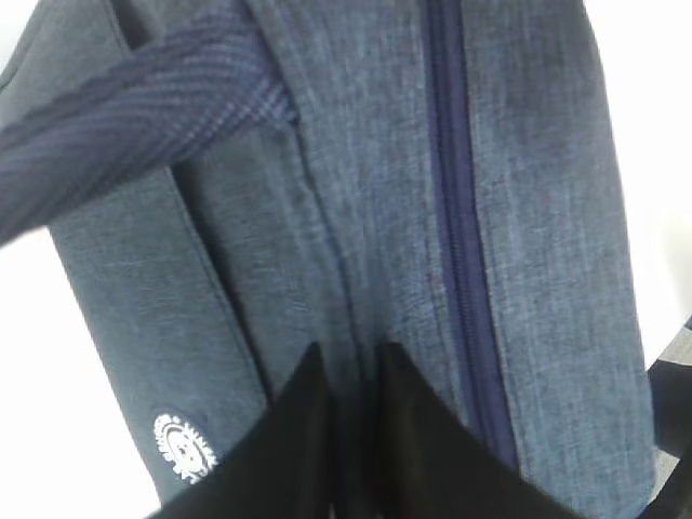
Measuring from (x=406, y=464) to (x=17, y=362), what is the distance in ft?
0.663

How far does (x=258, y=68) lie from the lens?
0.090 metres

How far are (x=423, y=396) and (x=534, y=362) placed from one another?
50 millimetres

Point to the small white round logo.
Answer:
(181, 446)

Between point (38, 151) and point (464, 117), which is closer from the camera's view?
point (38, 151)

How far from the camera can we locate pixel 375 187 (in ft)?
0.334

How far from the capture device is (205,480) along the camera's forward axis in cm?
7.1

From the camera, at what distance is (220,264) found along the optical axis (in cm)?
12.3

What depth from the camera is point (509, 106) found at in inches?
4.59

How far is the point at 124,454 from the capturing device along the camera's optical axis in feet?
0.795

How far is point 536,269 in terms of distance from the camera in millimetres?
127

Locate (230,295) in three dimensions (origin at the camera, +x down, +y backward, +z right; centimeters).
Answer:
(1.2, -12.5, -2.7)

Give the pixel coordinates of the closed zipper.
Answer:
[455,216]

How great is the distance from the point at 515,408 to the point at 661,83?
41.1 centimetres

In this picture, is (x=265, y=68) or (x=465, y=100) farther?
(x=465, y=100)

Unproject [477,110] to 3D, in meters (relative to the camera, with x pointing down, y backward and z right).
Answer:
(-0.028, -0.113, 0.028)

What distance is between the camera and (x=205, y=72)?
0.284 ft

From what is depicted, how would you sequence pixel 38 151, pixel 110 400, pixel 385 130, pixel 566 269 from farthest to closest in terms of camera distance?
pixel 110 400
pixel 566 269
pixel 385 130
pixel 38 151

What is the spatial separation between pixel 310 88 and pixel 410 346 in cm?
5.6
